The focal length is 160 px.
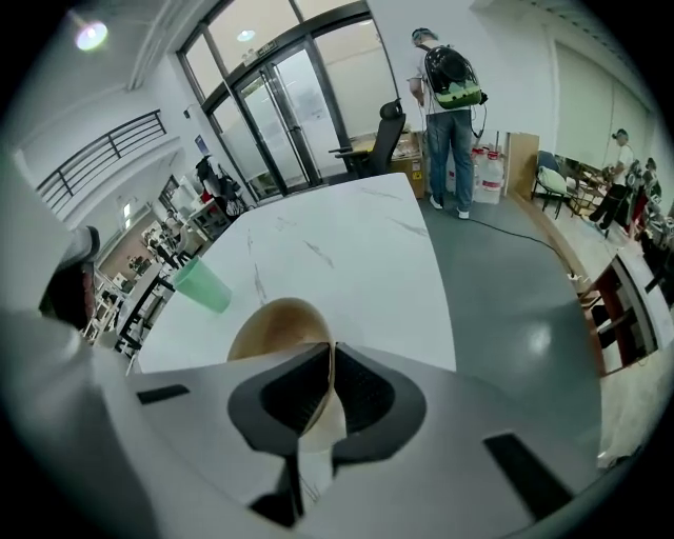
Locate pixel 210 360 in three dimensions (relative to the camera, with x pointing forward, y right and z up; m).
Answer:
(0.187, -0.193, -0.146)

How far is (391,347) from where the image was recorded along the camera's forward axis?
0.141 metres

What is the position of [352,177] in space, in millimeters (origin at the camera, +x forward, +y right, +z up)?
(1386, 164, 843)

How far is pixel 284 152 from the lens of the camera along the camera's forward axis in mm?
2528

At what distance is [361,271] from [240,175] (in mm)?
4227

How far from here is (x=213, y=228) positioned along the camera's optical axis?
2853 millimetres

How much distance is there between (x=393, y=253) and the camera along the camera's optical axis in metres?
0.222

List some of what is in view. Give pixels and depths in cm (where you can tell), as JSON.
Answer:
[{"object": "green cup", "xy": [201, 285], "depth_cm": 21.2}, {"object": "bowl", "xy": [276, 330]}]

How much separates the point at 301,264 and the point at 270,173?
348.7 cm

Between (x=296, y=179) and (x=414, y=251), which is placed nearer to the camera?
(x=414, y=251)

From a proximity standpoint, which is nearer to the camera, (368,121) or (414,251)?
(414,251)

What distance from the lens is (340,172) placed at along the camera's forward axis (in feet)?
8.727

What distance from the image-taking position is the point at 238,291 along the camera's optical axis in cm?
27.9

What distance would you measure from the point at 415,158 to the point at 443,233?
821 millimetres

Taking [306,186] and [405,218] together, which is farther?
[306,186]

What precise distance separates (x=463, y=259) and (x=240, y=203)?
4008mm

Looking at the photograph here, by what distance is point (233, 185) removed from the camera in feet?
8.998

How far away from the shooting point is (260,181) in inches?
126.35
